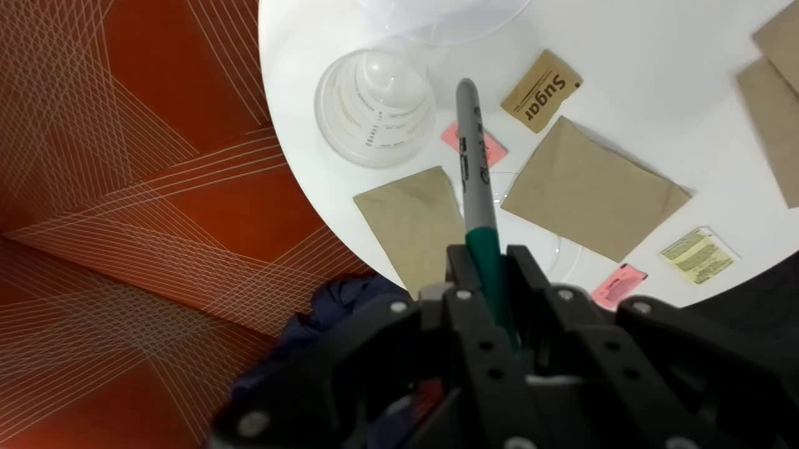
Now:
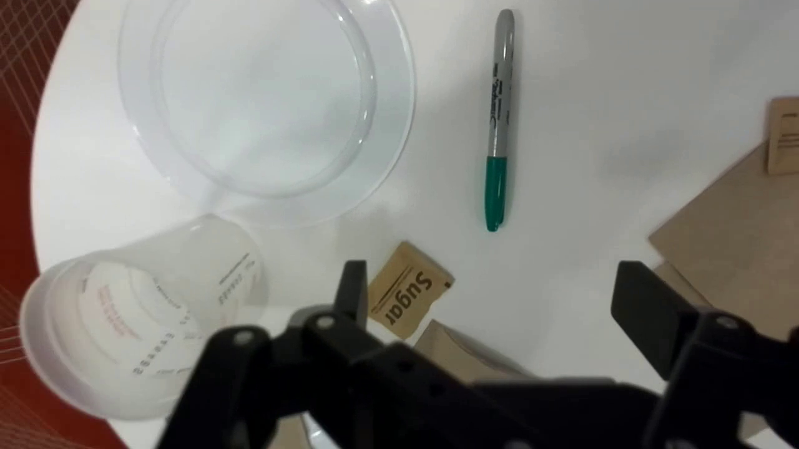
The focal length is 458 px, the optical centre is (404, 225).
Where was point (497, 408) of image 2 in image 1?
on the gripper
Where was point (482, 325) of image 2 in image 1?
[601, 118]
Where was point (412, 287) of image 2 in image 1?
[549, 87]
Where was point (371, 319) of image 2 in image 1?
[512, 117]
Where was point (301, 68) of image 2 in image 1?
out of view
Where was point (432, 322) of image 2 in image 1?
[560, 117]
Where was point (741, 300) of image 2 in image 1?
out of view
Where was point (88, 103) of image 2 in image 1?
out of view
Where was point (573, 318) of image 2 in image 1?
[677, 109]
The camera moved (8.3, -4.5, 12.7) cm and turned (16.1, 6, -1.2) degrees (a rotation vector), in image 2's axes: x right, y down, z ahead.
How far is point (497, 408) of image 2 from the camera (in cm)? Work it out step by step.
Same point in image 1: it moves with the camera, so can't triangulate
Depth by eye ≈ 7.8 cm
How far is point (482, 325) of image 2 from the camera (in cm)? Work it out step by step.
Same point in image 1: (601, 118)
Lens distortion: small
With the camera's turn undone = (601, 118) rotated by (-16.1, -6, 1.2) degrees = (543, 254)
Shift in y = 254 - 325 = -71 px
Pixels from centre = 254 - 225 = 29 px
Depth = (focal length · move down - pixels from centre · move ahead) / shift = (458 · (-4.5) - 29 · 12.7) / (-71) = (-2061 - 368.3) / (-71) = -2429.3 / (-71) = 34.2 cm
